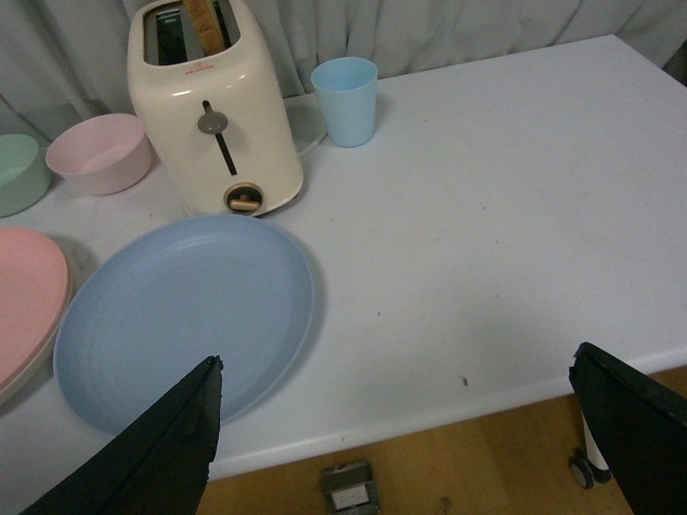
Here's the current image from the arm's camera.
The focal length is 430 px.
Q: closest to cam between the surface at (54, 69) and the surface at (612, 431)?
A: the surface at (612, 431)
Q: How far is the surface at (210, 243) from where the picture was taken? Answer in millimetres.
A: 424 mm
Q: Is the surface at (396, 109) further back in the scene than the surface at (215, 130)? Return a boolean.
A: true
